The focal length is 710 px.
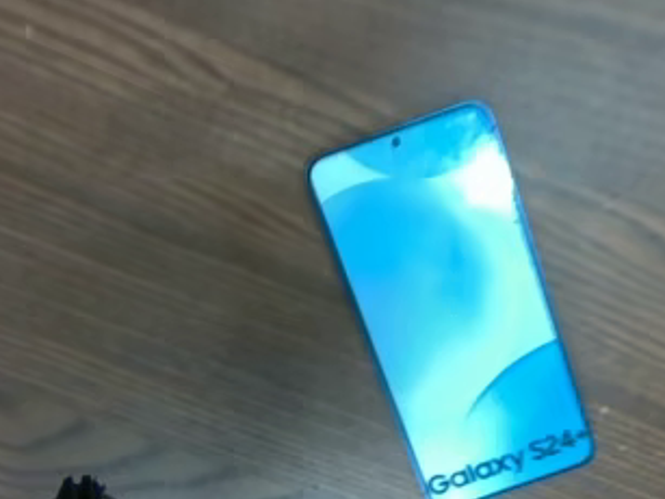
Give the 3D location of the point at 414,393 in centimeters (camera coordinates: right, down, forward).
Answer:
(3.4, 5.9, 28.4)

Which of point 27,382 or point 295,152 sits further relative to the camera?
point 27,382

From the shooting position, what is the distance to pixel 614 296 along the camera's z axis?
0.28m

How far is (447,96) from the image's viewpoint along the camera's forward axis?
0.911 ft

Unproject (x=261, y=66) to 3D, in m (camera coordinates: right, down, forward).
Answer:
(-0.026, -0.070, 0.283)

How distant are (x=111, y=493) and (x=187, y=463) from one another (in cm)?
3.5

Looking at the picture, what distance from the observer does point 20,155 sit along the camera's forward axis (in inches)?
11.62

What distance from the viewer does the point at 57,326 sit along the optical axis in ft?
0.99

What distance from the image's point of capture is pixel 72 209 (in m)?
0.30

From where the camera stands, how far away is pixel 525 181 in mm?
278

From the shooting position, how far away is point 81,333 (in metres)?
0.30

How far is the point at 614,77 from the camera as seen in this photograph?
27.1 centimetres

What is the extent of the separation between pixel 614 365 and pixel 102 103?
231 millimetres

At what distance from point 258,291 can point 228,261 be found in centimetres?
1.7

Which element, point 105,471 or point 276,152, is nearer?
point 276,152

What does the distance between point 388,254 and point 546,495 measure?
12.8cm

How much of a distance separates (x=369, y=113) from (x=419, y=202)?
1.58 inches

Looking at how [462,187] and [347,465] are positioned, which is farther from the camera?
[347,465]

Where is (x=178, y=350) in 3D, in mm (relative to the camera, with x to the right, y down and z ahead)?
(-62, 42, 300)

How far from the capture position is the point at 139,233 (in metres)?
0.29

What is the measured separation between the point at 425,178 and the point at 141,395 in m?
0.15
